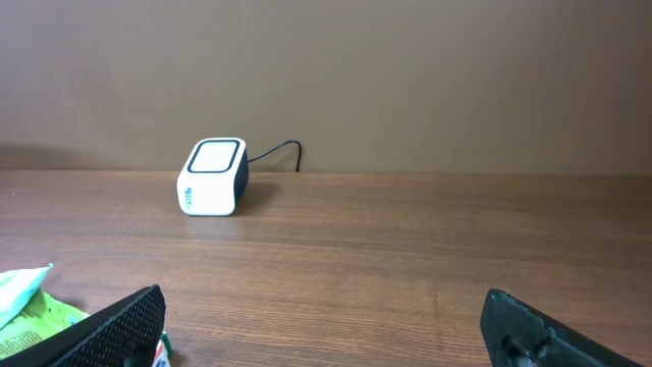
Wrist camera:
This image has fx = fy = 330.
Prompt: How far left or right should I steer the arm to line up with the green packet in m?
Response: 0.262 m left

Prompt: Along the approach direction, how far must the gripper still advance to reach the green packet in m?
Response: About 0.155 m

